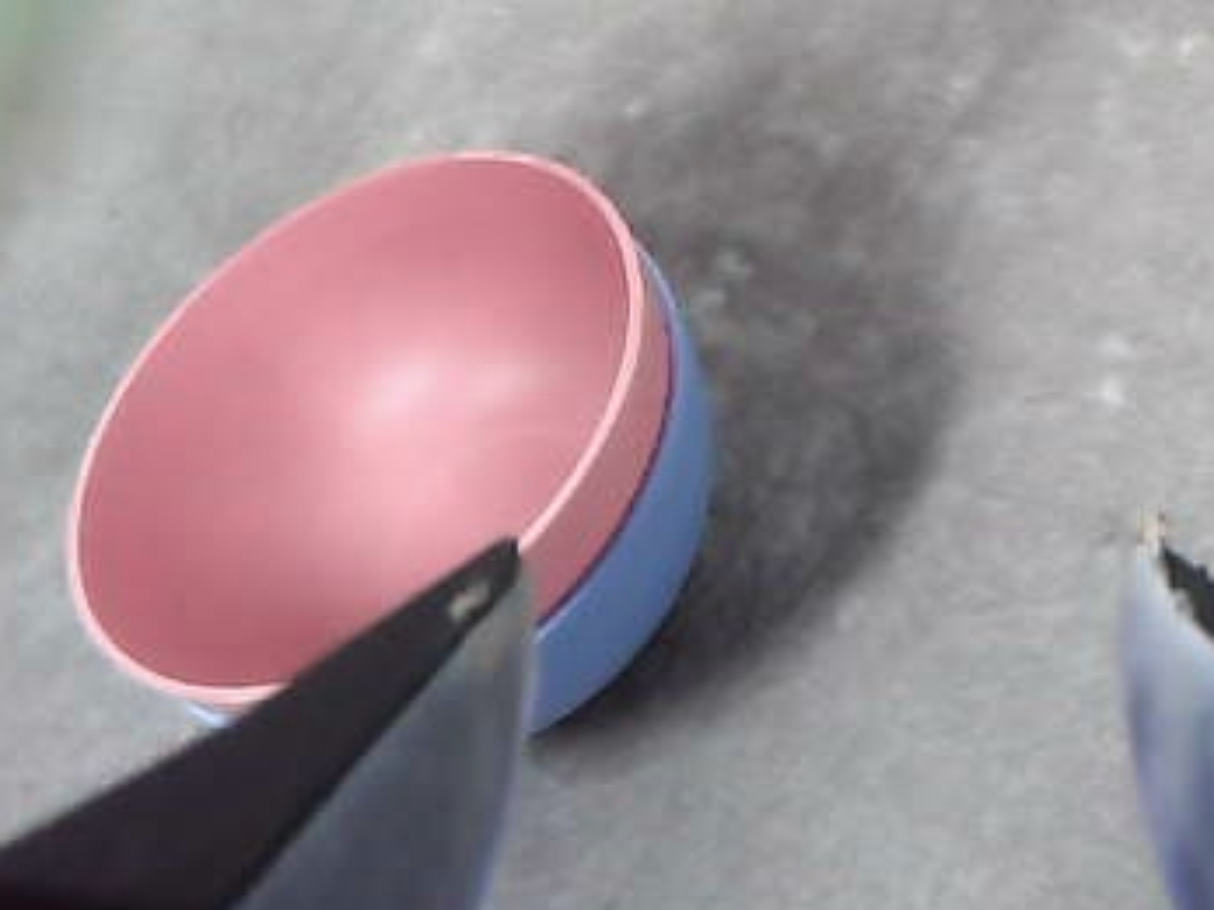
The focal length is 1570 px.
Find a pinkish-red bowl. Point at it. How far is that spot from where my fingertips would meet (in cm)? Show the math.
Where the fingertips would meet: at (827, 579), depth ≈ 13.4 cm
Pinkish-red bowl: at (365, 425), depth ≈ 43.9 cm
Forward = object depth − fingertip depth = 43.9 − 13.4 = 30.5 cm
Right of the fingertips ≈ -12.9 cm
Down from the fingertips ≈ 1.6 cm
Straight-line distance = √(forward² + right² + down²) = √(30.5² + (-12.9)² + 1.6²) = 33.2 cm
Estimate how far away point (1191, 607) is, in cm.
11.6
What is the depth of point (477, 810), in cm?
11.3
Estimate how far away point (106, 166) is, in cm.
61.7
